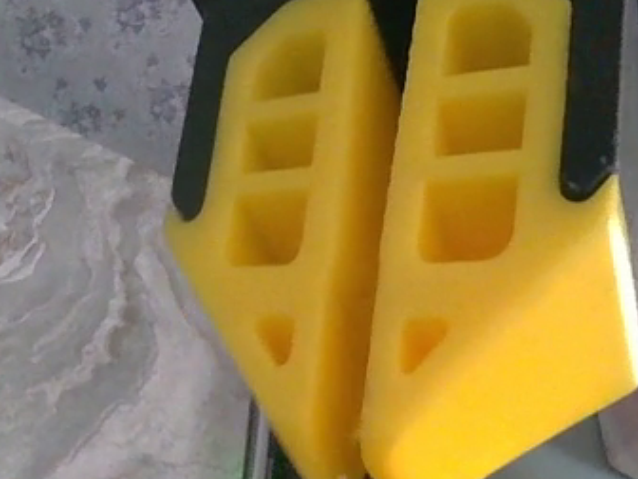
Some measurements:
If you stretched a string from pixel [196, 310] straight to pixel [120, 344], how long would it be (inches)? Answer in JSON.
Answer: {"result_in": 2.9}
Tell me the distance from the camera to pixel [348, 268]. [inches] Answer in JSON.
Answer: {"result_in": 3.5}
Estimate the distance that separates pixel [12, 194] and pixel [428, 10]. [inches] Answer in JSON.
Answer: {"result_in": 19.9}
So which is further, pixel [12, 194] or pixel [428, 10]? Answer in JSON.
Answer: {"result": "pixel [12, 194]"}
What's the distance to pixel [196, 310] from the camera position (inches)? Answer in JSON.
Answer: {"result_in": 22.6}
